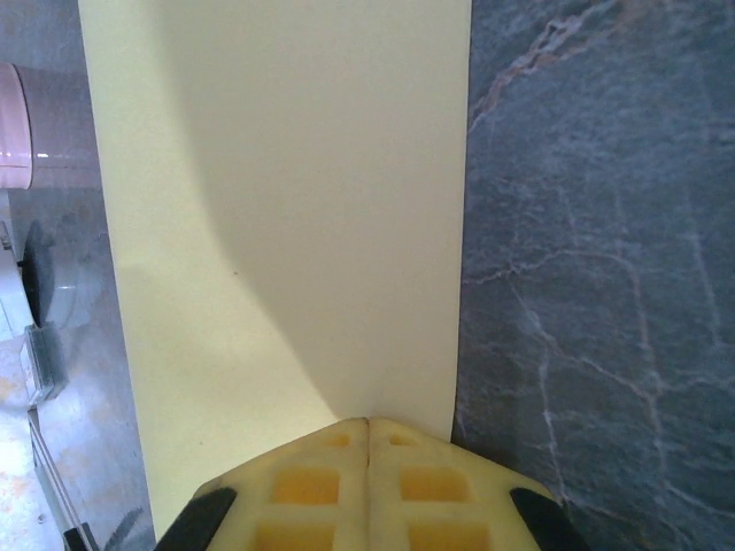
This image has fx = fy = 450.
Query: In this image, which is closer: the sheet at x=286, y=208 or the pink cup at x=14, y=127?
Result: the sheet
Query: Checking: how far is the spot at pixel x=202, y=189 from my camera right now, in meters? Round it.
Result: approx. 0.12 m
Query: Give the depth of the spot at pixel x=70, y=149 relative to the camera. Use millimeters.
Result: approx. 245 mm
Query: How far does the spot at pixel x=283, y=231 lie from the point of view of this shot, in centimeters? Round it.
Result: approx. 10 cm
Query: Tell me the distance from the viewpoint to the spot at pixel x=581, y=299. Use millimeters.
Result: approx. 62 mm
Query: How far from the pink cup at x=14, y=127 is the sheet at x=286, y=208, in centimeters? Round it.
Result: approx. 32 cm
